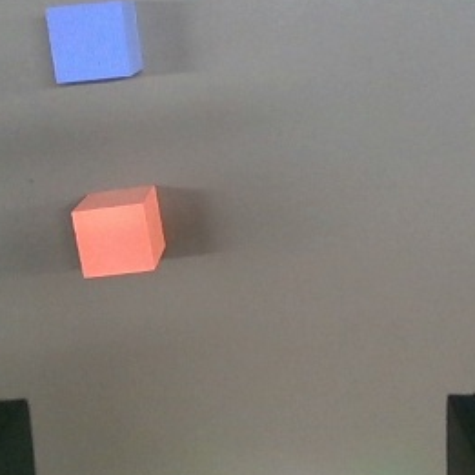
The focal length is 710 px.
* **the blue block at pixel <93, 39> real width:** 7 centimetres.
